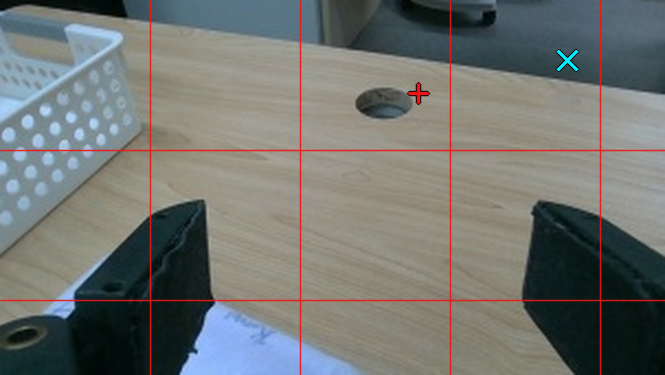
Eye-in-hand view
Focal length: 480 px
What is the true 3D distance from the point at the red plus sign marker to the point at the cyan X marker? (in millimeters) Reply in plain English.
Straight-line distance, the point at the red plus sign marker to the point at the cyan X marker: 1369 mm.

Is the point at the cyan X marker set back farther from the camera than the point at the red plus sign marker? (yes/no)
yes

